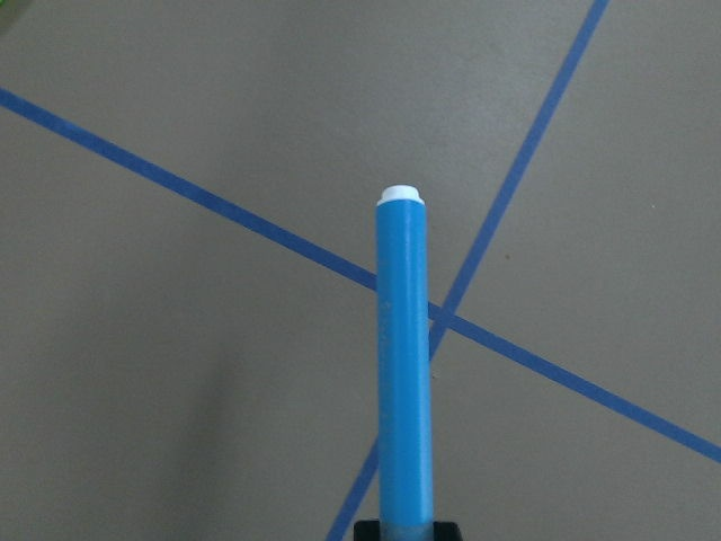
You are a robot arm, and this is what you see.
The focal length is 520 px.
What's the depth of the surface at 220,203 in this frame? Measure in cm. It's about 33.8 centimetres away.
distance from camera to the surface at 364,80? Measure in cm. The surface at 364,80 sits about 35.2 centimetres away.
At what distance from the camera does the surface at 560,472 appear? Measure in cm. I'd say 35.9 centimetres.
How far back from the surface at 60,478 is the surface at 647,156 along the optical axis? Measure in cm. 5.6 centimetres, approximately.
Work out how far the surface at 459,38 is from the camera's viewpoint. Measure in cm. The surface at 459,38 sits about 36.2 centimetres away.
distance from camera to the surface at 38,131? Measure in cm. Looks like 32.7 centimetres.
